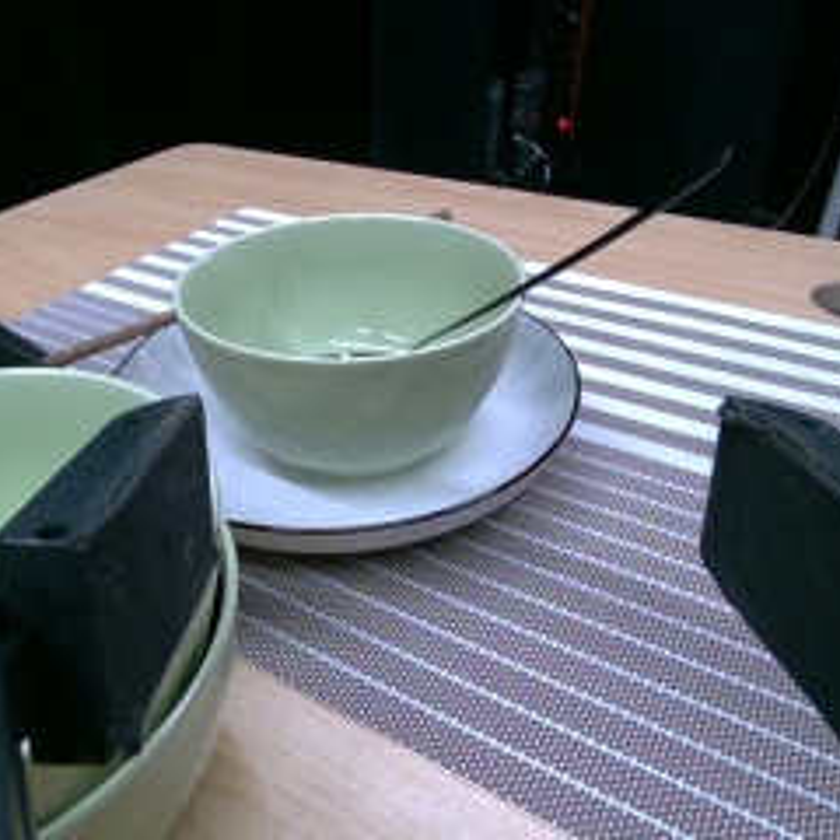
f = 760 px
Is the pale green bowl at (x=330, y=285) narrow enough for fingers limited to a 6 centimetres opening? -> no
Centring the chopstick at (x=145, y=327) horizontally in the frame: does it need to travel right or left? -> right
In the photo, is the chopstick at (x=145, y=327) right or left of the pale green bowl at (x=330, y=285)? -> left
